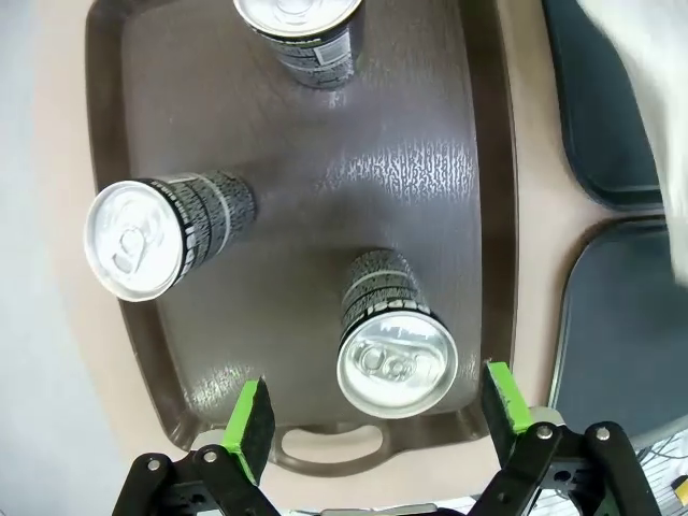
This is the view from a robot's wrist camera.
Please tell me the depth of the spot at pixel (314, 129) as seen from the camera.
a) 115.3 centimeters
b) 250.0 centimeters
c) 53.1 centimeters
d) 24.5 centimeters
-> d) 24.5 centimeters
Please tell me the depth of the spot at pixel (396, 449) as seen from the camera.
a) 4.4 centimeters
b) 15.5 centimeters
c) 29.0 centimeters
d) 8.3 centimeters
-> c) 29.0 centimeters
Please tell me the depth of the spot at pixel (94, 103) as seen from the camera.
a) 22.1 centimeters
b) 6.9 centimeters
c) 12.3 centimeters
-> a) 22.1 centimeters
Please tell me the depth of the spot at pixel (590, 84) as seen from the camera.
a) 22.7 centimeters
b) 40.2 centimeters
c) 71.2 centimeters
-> a) 22.7 centimeters
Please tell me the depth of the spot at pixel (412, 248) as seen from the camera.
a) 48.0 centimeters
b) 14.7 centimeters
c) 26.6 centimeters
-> c) 26.6 centimeters
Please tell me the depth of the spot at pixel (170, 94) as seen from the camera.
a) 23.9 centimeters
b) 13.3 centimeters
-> a) 23.9 centimeters
